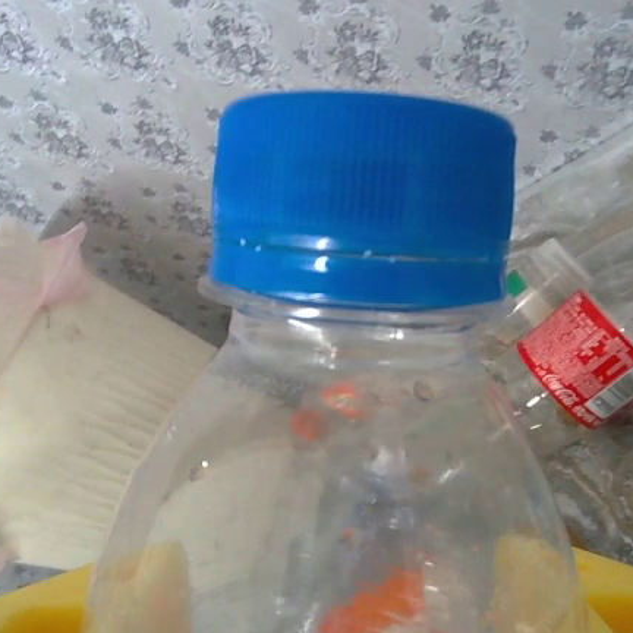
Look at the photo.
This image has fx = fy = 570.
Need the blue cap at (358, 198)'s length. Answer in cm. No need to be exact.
5 cm
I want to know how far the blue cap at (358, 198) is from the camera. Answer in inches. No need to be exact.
3 in
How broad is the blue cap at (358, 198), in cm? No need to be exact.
3 cm
